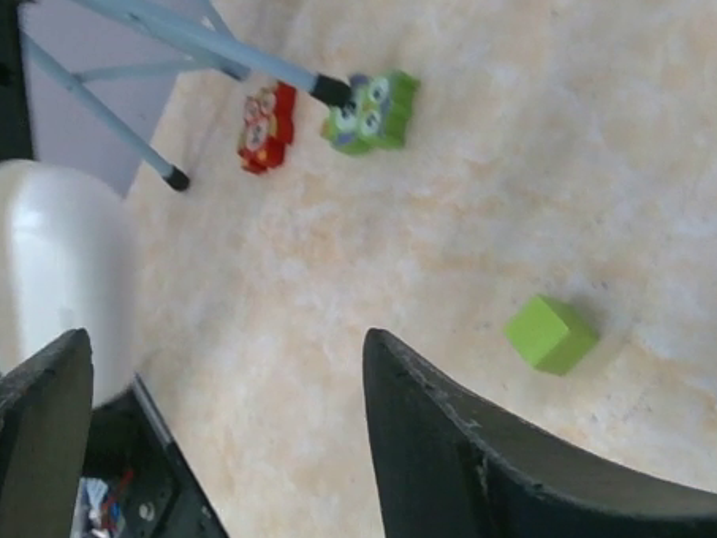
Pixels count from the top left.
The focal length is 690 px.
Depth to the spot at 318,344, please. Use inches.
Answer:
18.5 in.
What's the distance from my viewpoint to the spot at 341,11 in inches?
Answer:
21.6 in.
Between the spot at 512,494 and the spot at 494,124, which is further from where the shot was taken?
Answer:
The spot at 494,124.
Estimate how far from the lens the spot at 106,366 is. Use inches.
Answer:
6.4 in.
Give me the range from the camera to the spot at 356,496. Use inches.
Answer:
16.3 in.
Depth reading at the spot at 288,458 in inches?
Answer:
18.2 in.
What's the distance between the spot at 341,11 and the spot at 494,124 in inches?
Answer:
8.1 in.
